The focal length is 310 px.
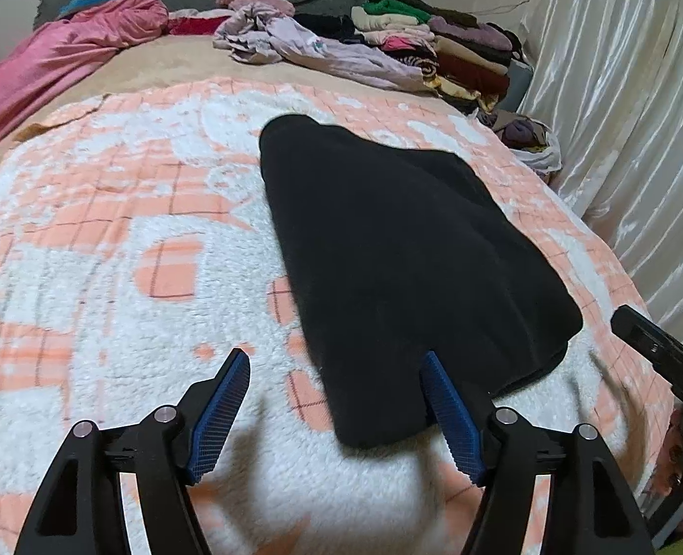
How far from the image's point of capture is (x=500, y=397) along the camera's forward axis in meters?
0.169

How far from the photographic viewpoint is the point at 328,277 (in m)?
0.152

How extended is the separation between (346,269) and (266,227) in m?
0.097

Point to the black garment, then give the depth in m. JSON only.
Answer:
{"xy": [404, 271], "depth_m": 0.151}

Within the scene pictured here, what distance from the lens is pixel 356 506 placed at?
4.44 inches

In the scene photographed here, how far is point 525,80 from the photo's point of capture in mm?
1316

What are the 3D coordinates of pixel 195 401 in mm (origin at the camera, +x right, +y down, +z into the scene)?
(-43, 37, 78)

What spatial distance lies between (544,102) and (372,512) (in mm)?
2023

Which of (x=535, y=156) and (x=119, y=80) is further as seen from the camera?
(x=535, y=156)

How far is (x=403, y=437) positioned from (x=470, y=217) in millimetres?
141

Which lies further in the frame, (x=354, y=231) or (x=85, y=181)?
(x=85, y=181)

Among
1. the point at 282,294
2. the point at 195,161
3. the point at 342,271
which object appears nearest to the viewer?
the point at 342,271

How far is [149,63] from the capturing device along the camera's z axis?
533mm

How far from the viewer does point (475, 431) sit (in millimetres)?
68

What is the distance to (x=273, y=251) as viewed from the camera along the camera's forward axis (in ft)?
0.685

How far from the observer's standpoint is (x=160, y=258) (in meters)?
0.176

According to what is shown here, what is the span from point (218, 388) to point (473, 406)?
0.255 feet

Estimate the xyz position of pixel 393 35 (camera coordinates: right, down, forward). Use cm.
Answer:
(27.2, -123.6, 118.7)
